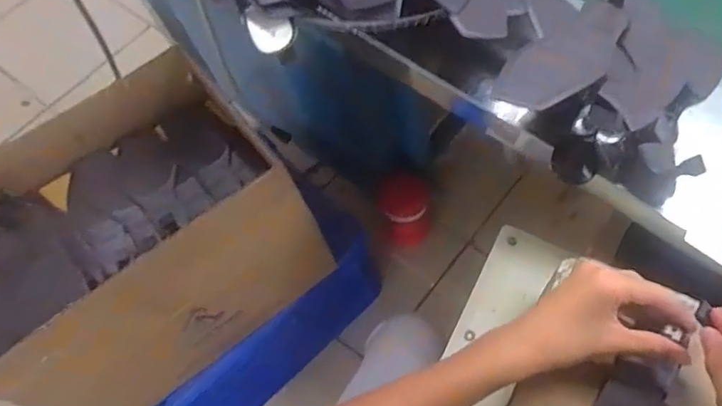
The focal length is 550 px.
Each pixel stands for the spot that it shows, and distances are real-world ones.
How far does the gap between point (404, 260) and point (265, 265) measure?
1.503ft

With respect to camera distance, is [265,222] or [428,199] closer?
[265,222]

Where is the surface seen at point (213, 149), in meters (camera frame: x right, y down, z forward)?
(-0.222, -0.081, 0.906)

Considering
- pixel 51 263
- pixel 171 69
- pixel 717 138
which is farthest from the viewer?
pixel 171 69

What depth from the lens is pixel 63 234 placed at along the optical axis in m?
0.825

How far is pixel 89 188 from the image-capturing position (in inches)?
34.47

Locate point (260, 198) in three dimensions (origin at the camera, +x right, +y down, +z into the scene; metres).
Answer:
(-0.138, -0.005, 0.824)

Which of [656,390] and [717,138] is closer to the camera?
[656,390]

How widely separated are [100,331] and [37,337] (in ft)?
0.232

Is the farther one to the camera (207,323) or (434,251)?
(434,251)

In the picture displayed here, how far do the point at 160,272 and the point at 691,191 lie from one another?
2.197 feet

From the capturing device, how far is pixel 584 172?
54.5 cm

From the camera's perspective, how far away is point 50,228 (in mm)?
839

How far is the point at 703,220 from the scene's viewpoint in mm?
560

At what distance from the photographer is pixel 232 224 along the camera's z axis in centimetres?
81.7

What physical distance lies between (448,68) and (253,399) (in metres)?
0.821

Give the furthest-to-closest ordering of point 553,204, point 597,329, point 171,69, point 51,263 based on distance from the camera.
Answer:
point 553,204 > point 171,69 > point 51,263 > point 597,329

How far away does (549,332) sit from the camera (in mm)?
396

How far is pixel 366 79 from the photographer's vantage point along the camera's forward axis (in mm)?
1125

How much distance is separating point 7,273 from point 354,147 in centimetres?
62.6

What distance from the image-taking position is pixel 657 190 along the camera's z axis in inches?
20.28

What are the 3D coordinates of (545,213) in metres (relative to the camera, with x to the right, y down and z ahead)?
(0.441, 0.025, 1.264)

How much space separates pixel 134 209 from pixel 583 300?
672 millimetres
